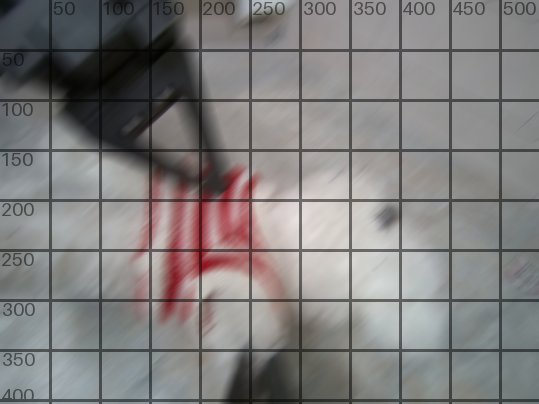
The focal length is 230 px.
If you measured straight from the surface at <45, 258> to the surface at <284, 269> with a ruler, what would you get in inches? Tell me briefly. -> Around 5.0 in.
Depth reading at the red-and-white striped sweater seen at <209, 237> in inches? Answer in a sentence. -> It's 4.9 in away.
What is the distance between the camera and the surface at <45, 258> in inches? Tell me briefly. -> 3.7 in.
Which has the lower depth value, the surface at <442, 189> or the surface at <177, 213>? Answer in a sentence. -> That would be the surface at <177, 213>.
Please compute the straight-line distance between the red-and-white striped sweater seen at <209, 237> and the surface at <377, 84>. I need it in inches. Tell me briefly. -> approx 24.5 in
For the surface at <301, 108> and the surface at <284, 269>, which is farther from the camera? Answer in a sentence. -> The surface at <301, 108> is further.
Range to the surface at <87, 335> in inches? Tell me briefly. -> 6.1 in from the camera.
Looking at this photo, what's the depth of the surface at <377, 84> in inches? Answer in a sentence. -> It's about 23.3 in away.
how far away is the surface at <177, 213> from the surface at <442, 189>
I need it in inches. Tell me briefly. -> Roughly 16.9 in in a straight line.
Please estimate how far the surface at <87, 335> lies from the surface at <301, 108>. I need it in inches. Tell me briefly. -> Roughly 18.0 in.
